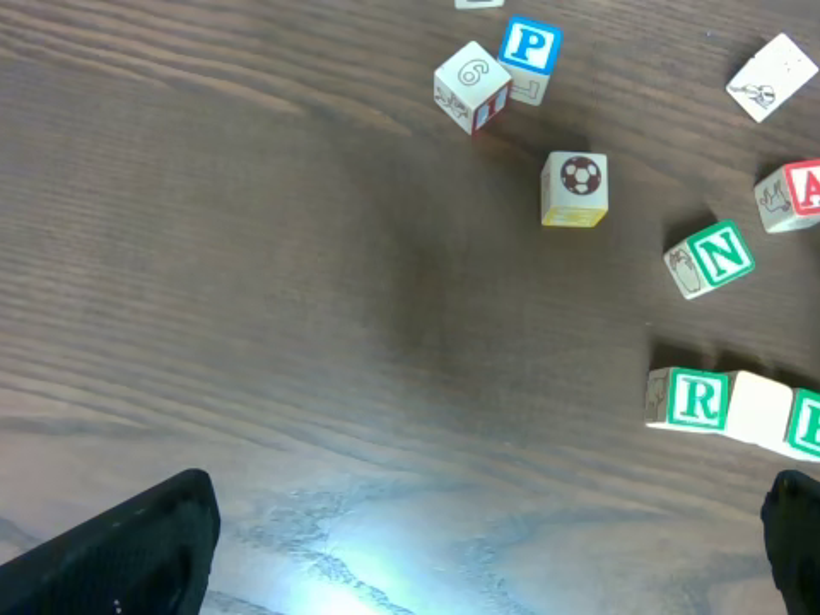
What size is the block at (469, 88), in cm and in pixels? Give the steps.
Physical size ≈ 3.7 cm
Edges: (447, 111), (497, 62)
Apparent size = √((497 − 447)² + (111 − 62)²) = 70 px
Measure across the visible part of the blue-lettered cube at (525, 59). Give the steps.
Physical size ≈ 3.0 cm
Edges: (499, 51), (553, 69)
Apparent size = √((553 − 499)² + (69 − 51)²) = 57 px
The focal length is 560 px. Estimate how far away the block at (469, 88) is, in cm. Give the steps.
Distance from the camera = focal length × physical size ÷ apparent size = 560 × 3.7 ÷ 70 = 29.6 cm
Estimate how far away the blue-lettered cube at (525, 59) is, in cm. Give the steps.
Distance from the camera = focal length × physical size ÷ apparent size = 560 × 3.0 ÷ 57 = 29.5 cm
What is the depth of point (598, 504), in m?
0.284
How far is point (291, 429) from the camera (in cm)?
27.8
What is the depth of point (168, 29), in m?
0.313
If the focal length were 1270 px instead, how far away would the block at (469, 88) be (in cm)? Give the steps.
Distance from the camera = focal length × physical size ÷ apparent size = 1270 × 3.7 ÷ 70 = 67.1 cm
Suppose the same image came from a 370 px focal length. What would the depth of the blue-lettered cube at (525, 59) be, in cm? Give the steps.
Distance from the camera = focal length × physical size ÷ apparent size = 370 × 3.0 ÷ 57 = 19.5 cm
